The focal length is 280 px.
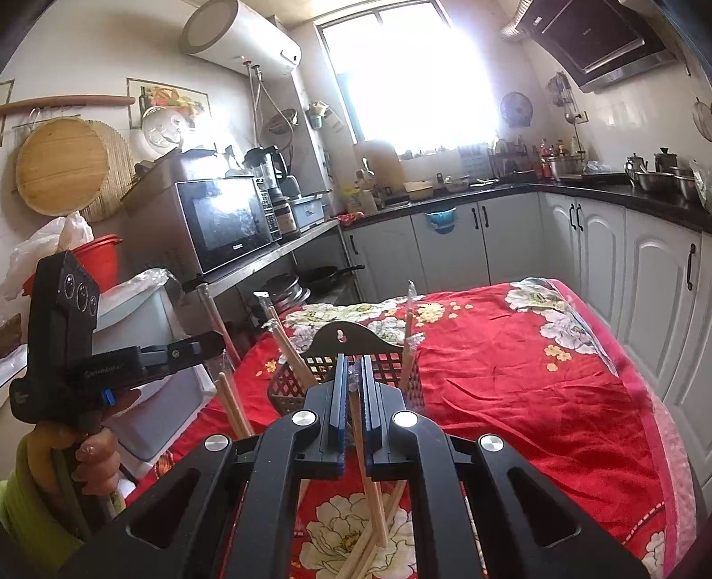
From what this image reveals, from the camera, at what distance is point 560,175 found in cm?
119.2

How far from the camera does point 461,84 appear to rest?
166.9 cm

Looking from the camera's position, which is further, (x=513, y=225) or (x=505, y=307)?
(x=513, y=225)

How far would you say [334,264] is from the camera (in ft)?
5.779

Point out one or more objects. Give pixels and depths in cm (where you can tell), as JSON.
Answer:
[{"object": "wooden chopstick", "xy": [372, 488]}, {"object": "microwave", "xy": [224, 223], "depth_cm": 74.7}, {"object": "white bin", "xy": [146, 315], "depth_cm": 47.0}, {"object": "black mesh utensil basket", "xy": [287, 387]}]

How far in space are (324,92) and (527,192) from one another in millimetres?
1721

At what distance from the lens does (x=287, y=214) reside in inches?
44.04

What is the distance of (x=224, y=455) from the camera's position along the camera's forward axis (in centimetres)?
5.9

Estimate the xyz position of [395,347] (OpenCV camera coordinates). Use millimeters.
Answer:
(45, 65, 311)

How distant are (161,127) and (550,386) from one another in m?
1.436

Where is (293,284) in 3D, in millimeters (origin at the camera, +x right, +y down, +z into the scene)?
(-230, -21, 1019)

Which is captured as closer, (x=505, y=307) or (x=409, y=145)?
(x=505, y=307)

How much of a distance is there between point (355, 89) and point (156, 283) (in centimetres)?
225.4

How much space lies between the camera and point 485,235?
4.969 feet

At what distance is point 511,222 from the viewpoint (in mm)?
1446

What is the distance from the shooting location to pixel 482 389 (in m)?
0.346

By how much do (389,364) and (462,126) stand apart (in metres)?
2.161

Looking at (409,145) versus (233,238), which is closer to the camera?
(233,238)
